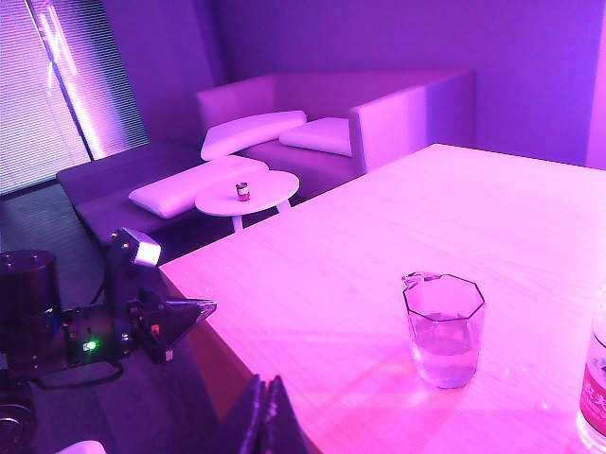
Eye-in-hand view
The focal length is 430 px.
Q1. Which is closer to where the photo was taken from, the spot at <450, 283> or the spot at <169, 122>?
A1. spot at <450, 283>

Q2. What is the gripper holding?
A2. The gripper isn't holding anything.

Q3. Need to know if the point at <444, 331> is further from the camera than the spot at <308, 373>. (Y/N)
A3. N

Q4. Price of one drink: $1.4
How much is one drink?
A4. $1.4

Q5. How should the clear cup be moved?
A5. Keep it upright and grip gently.

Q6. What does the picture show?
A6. A room in purple-pink light with a table holding a clear cup of liquid and part of a bottle, a robot arm beside it, and a sofa with a small round table behind.

